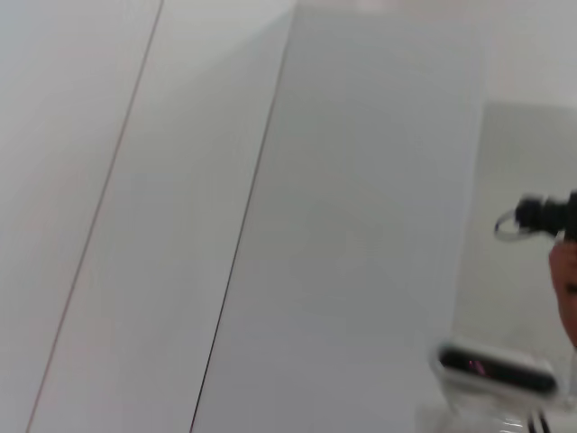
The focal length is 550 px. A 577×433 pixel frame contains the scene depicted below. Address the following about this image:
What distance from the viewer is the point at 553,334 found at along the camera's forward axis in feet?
5.574

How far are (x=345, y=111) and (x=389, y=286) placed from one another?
32.8cm

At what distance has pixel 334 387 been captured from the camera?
0.888 m

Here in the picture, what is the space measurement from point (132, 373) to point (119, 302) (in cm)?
11.5

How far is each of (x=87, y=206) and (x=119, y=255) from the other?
0.089 metres

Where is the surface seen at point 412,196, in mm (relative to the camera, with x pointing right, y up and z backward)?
(224, 40, -947)

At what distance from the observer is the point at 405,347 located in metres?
0.886

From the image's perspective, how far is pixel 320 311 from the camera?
92.2 centimetres

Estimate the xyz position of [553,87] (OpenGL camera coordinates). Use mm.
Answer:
(935, 457, -1918)

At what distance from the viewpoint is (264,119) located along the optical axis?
3.283 feet

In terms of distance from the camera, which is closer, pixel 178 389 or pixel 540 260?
pixel 178 389

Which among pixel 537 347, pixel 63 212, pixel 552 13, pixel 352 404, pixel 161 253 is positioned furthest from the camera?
pixel 552 13

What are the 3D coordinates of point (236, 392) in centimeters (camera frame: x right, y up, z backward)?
(-7.6, -28.9, -91.6)

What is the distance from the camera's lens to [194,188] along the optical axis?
800mm

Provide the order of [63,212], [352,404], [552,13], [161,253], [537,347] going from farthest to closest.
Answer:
[552,13] > [537,347] > [352,404] > [161,253] > [63,212]

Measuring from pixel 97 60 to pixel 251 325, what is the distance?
52.2 centimetres

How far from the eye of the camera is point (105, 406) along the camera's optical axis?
682mm

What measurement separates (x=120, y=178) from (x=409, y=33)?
651 millimetres

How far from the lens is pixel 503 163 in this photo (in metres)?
1.874

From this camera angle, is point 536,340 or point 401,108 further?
point 536,340

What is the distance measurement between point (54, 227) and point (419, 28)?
0.772m

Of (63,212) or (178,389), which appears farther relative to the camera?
(178,389)

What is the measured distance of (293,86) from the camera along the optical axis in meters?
1.032
